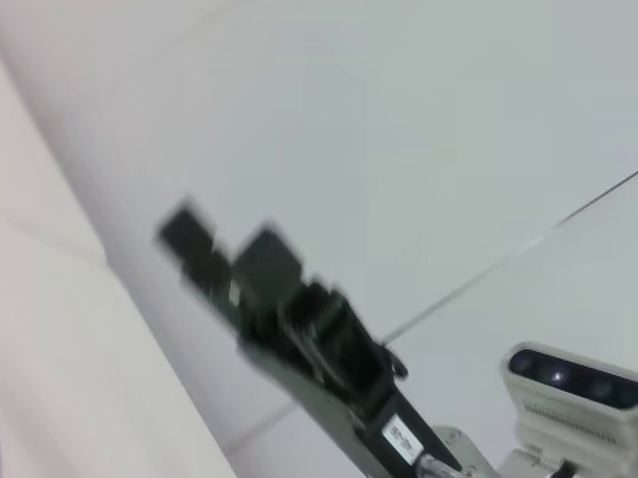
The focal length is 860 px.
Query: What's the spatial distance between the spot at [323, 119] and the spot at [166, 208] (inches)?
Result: It comes to 6.8 in.
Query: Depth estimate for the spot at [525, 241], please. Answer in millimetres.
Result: It's about 779 mm away.
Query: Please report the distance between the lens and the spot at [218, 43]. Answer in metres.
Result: It's 0.841 m away.
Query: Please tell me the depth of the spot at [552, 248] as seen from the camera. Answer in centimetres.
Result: 77.6 cm.
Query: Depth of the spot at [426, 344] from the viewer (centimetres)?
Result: Roughly 78.0 cm.
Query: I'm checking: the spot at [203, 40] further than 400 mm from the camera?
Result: yes
